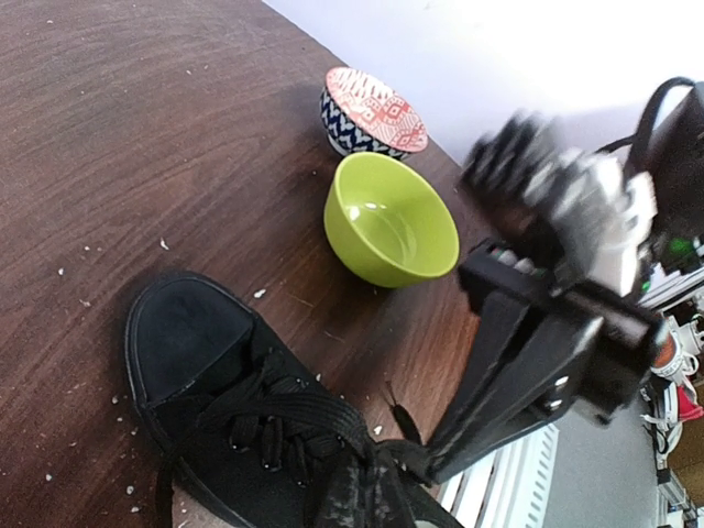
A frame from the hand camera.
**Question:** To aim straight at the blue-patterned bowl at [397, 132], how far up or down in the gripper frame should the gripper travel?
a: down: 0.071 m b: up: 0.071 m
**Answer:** b: up: 0.071 m

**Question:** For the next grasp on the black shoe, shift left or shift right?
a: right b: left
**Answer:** b: left

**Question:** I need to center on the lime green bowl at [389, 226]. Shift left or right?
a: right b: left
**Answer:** a: right

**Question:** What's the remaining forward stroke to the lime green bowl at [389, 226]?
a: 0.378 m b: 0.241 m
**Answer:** b: 0.241 m

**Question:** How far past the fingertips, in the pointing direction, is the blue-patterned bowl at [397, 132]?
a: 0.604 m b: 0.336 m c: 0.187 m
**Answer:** b: 0.336 m

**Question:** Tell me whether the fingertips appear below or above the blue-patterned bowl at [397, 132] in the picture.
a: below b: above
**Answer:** a: below

